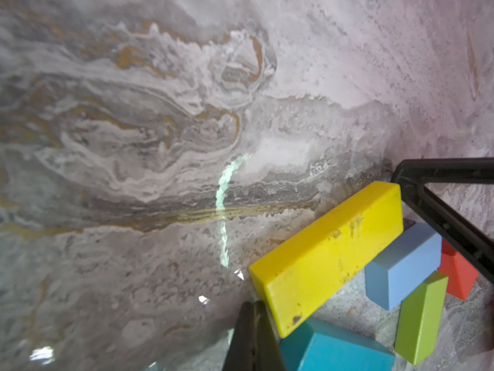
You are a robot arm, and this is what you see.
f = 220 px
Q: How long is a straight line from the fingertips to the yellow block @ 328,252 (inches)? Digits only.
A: 1.6
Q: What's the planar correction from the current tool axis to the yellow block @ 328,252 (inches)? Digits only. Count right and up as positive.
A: [1.3, 0.9]
